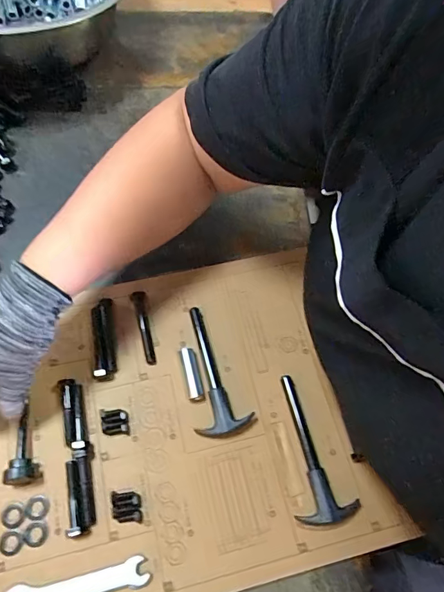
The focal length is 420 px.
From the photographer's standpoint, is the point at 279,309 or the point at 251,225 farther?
the point at 251,225

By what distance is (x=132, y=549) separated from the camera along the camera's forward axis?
0.360 metres

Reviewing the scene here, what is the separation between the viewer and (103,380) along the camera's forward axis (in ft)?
1.377

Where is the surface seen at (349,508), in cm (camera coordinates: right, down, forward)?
(11.1, 18.5, 36.9)

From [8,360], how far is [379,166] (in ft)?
1.001

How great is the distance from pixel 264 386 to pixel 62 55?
1.741 ft

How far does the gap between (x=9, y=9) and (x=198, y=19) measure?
11.06 inches

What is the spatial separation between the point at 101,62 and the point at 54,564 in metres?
0.615

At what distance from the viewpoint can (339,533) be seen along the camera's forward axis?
37.1cm

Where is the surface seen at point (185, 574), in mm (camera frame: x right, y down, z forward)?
(-31, 232, 353)

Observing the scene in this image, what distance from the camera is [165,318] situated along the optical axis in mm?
449

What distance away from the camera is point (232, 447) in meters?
0.399

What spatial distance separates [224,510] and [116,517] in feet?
0.308

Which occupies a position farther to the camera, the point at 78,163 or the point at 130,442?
the point at 78,163

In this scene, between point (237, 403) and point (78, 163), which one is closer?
point (237, 403)

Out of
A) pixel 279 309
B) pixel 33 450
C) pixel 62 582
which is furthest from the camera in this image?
pixel 279 309

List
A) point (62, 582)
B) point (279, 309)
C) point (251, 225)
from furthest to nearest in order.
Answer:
1. point (251, 225)
2. point (279, 309)
3. point (62, 582)

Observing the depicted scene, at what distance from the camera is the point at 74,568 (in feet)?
1.159

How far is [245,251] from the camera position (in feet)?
1.655

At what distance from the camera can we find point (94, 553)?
0.358 m

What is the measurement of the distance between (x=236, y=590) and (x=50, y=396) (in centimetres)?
23.9

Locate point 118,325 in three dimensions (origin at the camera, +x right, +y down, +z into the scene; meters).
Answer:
(-0.107, 0.030, 0.441)

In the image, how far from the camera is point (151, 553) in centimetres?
36.0
